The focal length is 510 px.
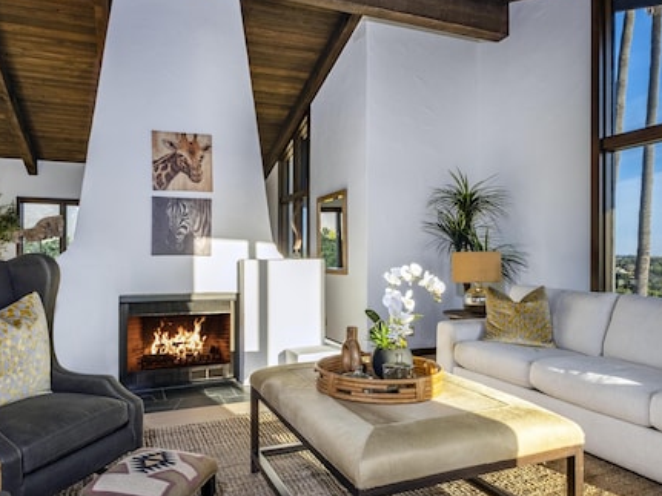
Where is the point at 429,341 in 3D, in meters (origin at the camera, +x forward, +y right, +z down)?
(5.51, 1.05, 1.01)

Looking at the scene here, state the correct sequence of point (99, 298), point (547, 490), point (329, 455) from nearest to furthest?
point (329, 455) < point (547, 490) < point (99, 298)

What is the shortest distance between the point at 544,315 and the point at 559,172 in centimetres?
176

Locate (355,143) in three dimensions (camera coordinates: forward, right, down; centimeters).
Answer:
(557, 26, -113)

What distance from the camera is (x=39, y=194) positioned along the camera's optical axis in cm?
772

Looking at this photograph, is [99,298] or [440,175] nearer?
[99,298]

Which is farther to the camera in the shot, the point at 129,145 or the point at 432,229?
the point at 432,229

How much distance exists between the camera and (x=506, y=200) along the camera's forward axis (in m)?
5.34

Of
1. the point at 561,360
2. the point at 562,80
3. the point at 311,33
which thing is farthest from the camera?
the point at 311,33

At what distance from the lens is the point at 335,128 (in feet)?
19.9

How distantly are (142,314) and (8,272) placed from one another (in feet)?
5.10

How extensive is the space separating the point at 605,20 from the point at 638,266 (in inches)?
82.2

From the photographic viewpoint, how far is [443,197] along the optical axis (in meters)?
5.59

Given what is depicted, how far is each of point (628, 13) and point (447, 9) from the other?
1.51 metres

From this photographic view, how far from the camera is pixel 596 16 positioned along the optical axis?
449cm

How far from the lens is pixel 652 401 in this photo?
2.43 m

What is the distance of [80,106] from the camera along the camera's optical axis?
6.61m

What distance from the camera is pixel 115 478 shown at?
1659 mm

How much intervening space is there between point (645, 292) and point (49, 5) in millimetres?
6006

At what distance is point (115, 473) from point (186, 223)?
283 centimetres

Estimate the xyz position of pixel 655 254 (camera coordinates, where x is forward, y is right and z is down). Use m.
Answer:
(4.10, 2.51, 0.05)

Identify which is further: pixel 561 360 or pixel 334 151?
pixel 334 151

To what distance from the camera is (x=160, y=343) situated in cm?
414
